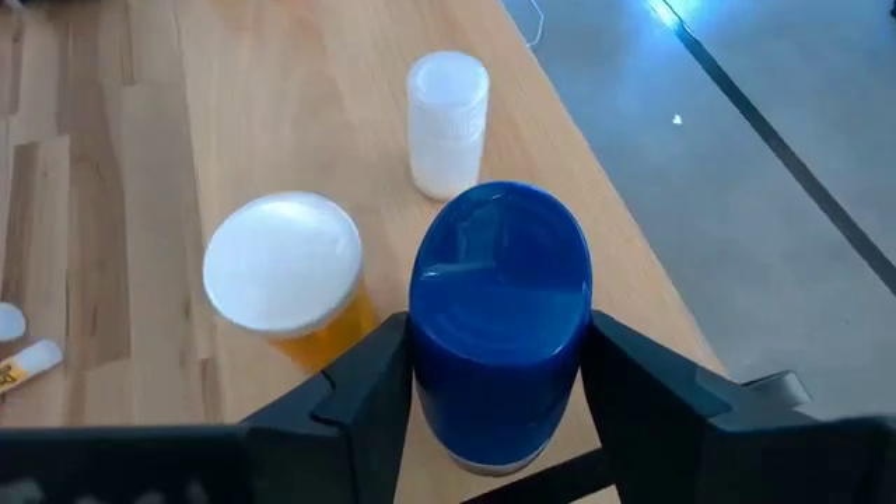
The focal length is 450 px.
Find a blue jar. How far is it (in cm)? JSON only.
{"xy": [501, 265], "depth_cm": 9.6}
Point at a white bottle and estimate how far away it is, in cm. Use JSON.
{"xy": [450, 83], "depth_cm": 17.3}
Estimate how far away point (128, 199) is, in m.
0.379
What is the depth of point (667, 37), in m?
1.838
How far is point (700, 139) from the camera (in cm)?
159.3
